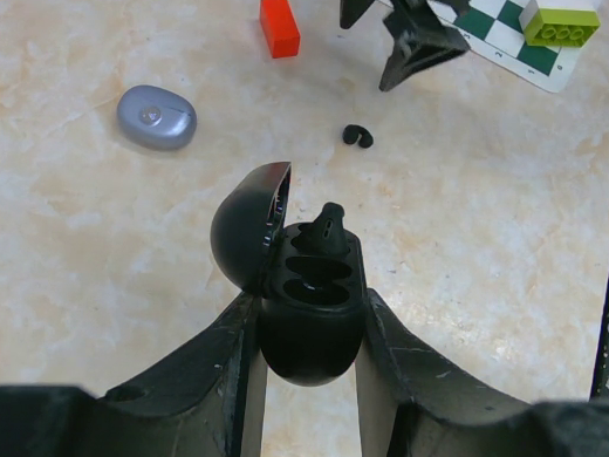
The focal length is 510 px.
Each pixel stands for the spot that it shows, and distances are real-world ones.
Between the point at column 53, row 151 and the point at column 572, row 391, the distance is 45.1 cm.
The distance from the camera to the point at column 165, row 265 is 38.2 cm.
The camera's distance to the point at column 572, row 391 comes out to 38.6 cm.
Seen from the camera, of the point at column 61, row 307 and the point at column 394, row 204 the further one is the point at column 394, row 204.
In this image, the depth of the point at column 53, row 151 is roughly 40.7 cm.
